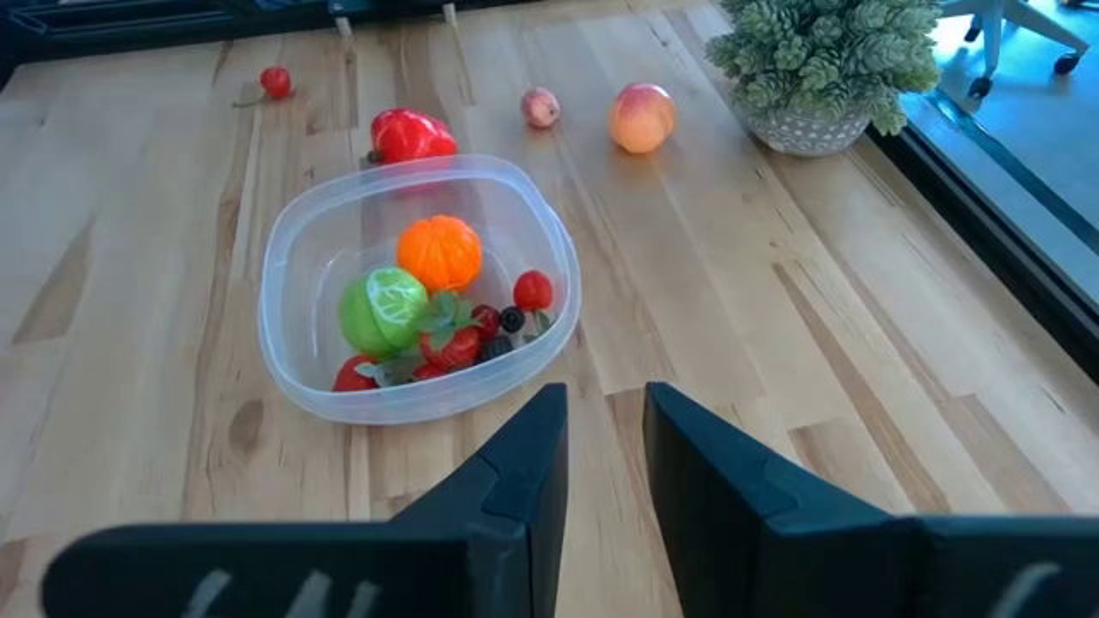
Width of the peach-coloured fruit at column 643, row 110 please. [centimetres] 5.2 cm
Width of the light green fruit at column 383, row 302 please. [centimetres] 4.4 cm
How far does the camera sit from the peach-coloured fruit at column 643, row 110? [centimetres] 42.0 cm
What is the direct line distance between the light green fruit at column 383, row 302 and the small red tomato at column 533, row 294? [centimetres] 8.5 cm
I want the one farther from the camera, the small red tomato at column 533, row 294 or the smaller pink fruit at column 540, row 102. the smaller pink fruit
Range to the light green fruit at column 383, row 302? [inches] 11.6 in
